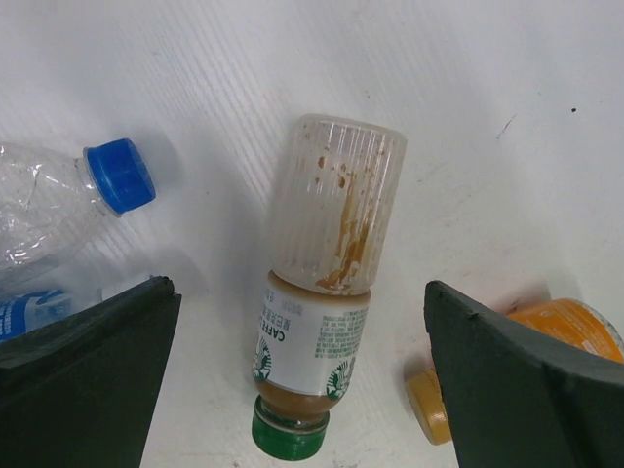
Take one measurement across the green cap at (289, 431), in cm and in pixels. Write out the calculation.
Actual span ≈ 3.8 cm
Endpoints: (253, 423), (323, 440)
Apparent span = sqrt((323 - 253)^2 + (440 - 423)^2) = 72 px
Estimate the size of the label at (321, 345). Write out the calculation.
Actual span ≈ 4.8 cm
Endpoints: (259, 333), (356, 353)
Apparent span = sqrt((356 - 259)^2 + (353 - 333)^2) = 99 px
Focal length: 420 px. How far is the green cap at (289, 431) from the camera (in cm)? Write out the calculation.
Depth = focal length * actual span / apparent span = 420 * 3.8 / 72 = 22.2 cm
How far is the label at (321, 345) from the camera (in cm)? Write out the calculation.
Depth = focal length * actual span / apparent span = 420 * 4.8 / 99 = 20.4 cm
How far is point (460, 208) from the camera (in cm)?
25.3
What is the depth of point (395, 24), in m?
0.220
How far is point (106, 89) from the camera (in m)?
0.197
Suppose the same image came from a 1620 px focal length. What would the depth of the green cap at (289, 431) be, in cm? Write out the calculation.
Depth = focal length * actual span / apparent span = 1620 * 3.8 / 72 = 85.5 cm
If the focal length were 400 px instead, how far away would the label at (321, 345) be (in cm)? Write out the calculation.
Depth = focal length * actual span / apparent span = 400 * 4.8 / 99 = 19.4 cm
